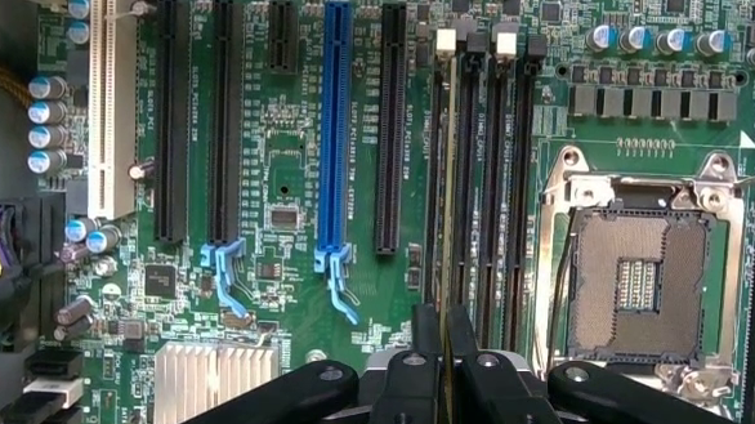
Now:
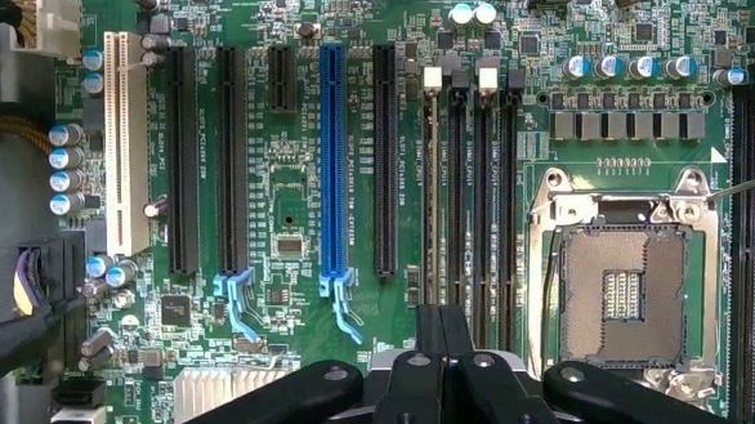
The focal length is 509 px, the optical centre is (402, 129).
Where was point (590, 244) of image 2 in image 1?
[606, 229]
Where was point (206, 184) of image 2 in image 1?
[197, 148]
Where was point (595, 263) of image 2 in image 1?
[610, 250]
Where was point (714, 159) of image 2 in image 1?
[743, 143]
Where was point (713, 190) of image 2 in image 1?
[740, 177]
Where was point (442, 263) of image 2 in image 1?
[447, 243]
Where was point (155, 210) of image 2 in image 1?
[141, 172]
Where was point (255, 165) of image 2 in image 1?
[251, 129]
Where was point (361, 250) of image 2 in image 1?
[360, 225]
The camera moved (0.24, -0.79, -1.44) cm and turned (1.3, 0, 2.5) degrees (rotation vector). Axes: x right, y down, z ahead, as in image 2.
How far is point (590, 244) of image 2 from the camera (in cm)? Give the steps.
In image 1: (606, 229)
Lens distortion: small
Corrected for the turn = (606, 229) rotated by (-1.3, 0, -2.5) degrees = (611, 232)
Disparity in x = 611 - 590 = 21 px
Pixels from centre = 611 - 402 = 209 px
Depth = (focal length * move right - pixels from centre * move ahead) / disparity = (509 * 0.24 - 209 * (-1.44)) / 21 = (122.16 - (-300.96)) / 21 = 423.12 / 21 = 20.1 cm
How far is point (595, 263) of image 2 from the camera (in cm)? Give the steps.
In image 1: (610, 250)
Lens distortion: small
Corrected for the turn = (610, 250) rotated by (-1.3, 0, -2.5) degrees = (616, 253)
Disparity in x = 616 - 595 = 21 px
Pixels from centre = 616 - 402 = 214 px
Depth = (focal length * move right - pixels from centre * move ahead) / disparity = (509 * 0.24 - 214 * (-1.44)) / 21 = (122.16 - (-308.16)) / 21 = 430.32 / 21 = 20.5 cm
